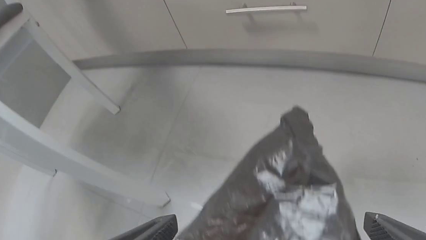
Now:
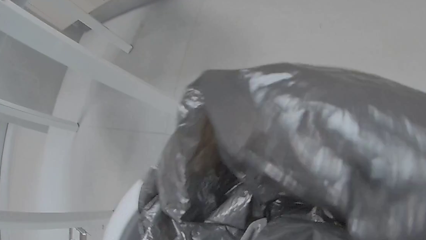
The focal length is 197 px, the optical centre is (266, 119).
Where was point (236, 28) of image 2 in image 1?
[220, 121]
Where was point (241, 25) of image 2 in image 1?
[225, 119]
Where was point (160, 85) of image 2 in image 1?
[141, 161]
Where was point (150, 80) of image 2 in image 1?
[132, 153]
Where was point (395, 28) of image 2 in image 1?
[367, 143]
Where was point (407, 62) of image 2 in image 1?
[373, 179]
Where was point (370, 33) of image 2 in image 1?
[343, 148]
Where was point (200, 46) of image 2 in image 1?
[184, 132]
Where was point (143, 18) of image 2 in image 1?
[134, 81]
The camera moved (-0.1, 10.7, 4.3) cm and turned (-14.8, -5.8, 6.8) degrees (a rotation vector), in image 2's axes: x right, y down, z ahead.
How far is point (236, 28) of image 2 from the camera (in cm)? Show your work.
In image 1: (220, 121)
Lens distortion: too large to triangulate
Depth by eye: about 44.1 cm
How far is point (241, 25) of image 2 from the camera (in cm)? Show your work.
In image 1: (225, 119)
Lens distortion: too large to triangulate
Depth by eye: about 43.9 cm
